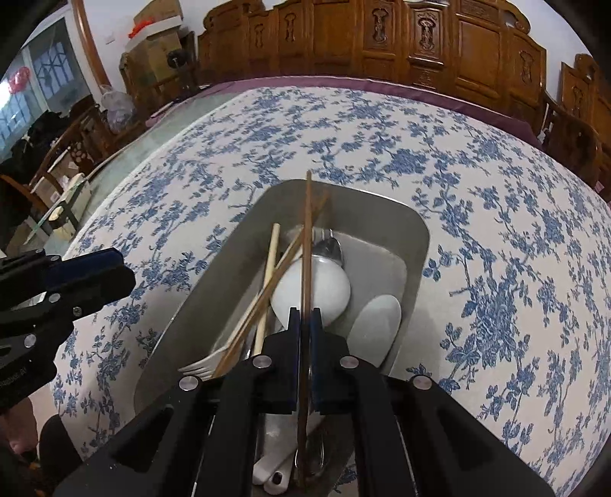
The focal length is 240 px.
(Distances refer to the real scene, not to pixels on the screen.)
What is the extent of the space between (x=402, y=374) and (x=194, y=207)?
10.91 inches

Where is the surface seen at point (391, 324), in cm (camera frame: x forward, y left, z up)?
(14.0, -5.6, -4.3)

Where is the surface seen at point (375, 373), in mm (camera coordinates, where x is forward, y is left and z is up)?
(71, -24, -40)

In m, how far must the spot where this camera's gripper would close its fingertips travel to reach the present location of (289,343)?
0.039

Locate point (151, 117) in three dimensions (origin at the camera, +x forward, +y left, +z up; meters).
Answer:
(1.017, 0.928, 0.853)

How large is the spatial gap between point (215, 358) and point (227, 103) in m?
0.603

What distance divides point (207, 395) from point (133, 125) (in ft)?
6.036

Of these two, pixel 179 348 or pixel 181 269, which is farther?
pixel 181 269

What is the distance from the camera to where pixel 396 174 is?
24.5 cm

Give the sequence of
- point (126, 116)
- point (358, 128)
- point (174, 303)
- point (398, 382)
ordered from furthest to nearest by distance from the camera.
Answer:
point (126, 116)
point (358, 128)
point (174, 303)
point (398, 382)

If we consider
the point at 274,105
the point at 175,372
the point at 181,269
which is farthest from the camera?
the point at 274,105

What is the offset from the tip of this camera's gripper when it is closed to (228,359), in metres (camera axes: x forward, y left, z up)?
(0.012, 0.052, -0.031)

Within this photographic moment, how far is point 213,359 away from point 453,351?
174mm

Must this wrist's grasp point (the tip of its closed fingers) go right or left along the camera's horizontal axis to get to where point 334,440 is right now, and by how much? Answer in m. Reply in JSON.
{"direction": "right", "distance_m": 0.018}

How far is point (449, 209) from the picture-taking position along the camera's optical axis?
0.208 metres

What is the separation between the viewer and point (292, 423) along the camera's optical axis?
0.417 ft

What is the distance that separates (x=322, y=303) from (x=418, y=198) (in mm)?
161

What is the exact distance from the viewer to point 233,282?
0.169m

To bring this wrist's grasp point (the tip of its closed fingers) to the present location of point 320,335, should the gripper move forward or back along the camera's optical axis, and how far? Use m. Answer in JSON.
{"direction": "back", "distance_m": 0.032}

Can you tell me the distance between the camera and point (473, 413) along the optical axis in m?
0.107

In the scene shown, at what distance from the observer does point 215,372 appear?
140 millimetres

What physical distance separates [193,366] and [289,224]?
141mm

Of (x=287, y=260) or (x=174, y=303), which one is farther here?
(x=174, y=303)

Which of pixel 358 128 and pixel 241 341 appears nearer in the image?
pixel 241 341

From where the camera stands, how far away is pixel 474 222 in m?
0.195

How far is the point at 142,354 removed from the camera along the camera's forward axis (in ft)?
0.542

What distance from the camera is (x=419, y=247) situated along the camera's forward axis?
0.147m
